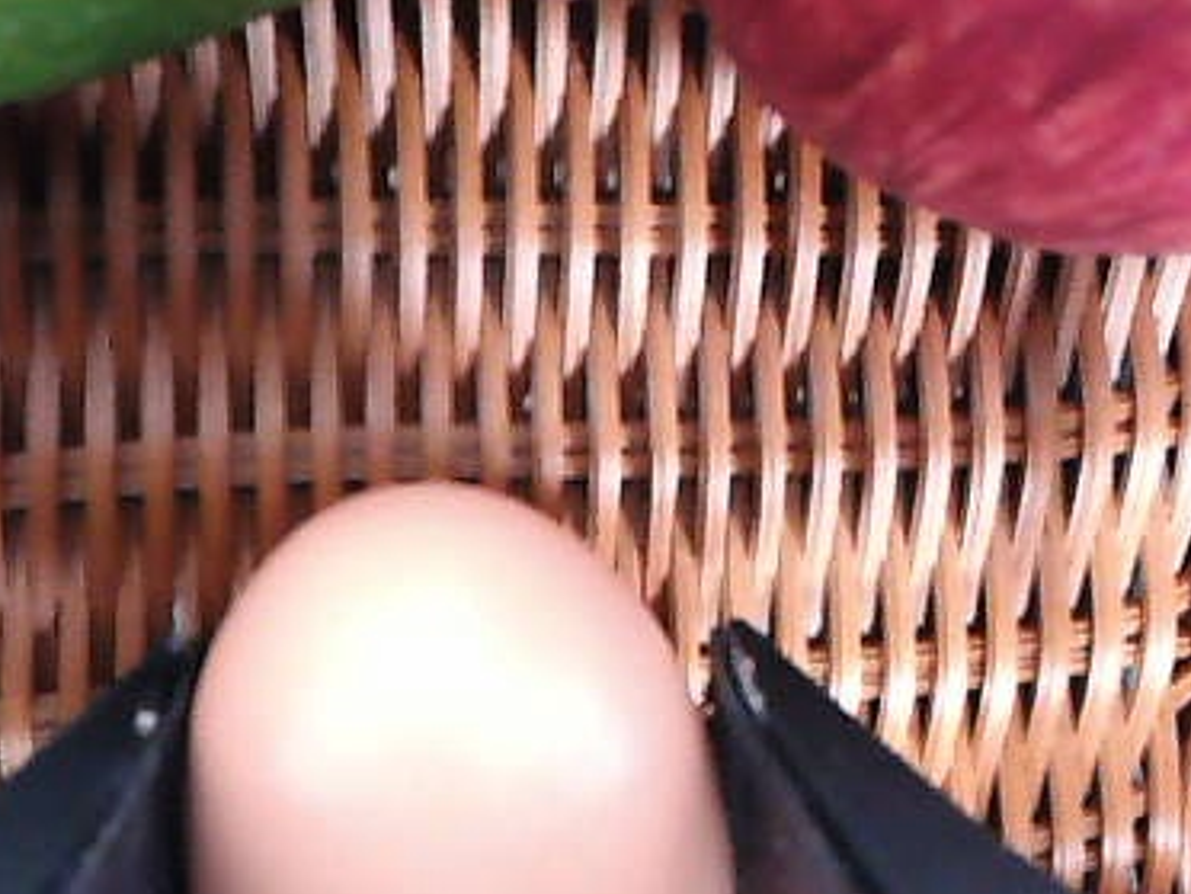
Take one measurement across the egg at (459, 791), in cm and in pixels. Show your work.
Physical size ≈ 3.9 cm
Edge pixels: (190, 791), (718, 791)
Size in pixels = 718 - 190 = 528 px
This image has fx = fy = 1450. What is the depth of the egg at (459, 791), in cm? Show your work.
Depth = focal length · physical size / size in pixels = 1450 · 3.9 / 528 = 10.7 cm
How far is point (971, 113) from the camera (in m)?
0.084
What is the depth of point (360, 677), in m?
0.101
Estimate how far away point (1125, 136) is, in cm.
7.9
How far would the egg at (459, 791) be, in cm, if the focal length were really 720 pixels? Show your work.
Depth = focal length · physical size / size in pixels = 720 · 3.9 / 528 = 5.3 cm
